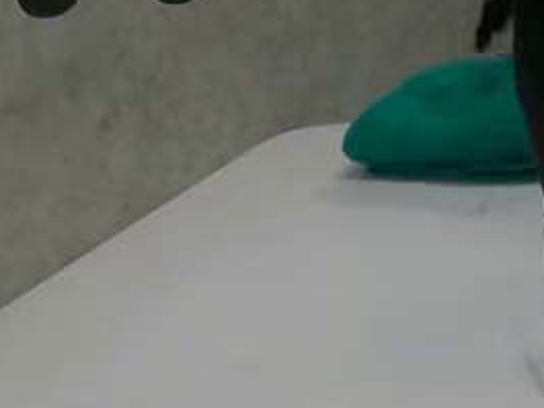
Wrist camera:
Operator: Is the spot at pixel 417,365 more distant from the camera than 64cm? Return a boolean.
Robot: False
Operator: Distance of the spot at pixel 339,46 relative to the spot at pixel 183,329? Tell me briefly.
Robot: It's about 63.5cm.
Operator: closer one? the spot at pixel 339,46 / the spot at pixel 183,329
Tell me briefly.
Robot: Looks like the spot at pixel 183,329.
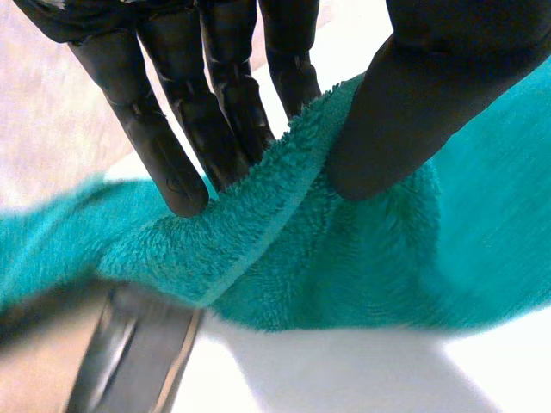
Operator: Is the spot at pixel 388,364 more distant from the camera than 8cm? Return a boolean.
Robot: True
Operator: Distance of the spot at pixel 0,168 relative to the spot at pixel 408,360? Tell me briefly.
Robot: It's about 63.0cm.
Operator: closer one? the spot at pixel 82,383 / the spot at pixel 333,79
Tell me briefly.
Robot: Looks like the spot at pixel 82,383.
